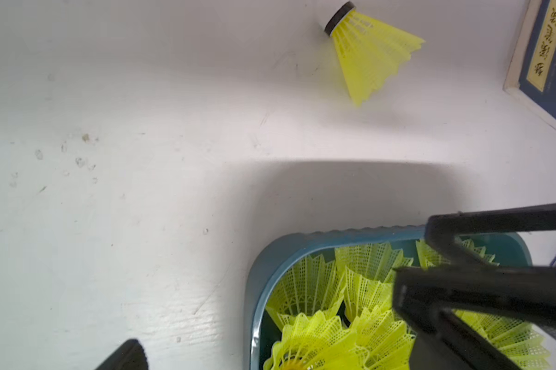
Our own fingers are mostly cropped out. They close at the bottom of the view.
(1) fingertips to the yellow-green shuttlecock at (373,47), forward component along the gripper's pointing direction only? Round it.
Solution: About 7 in.
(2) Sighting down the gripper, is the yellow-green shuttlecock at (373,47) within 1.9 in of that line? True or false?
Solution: False.
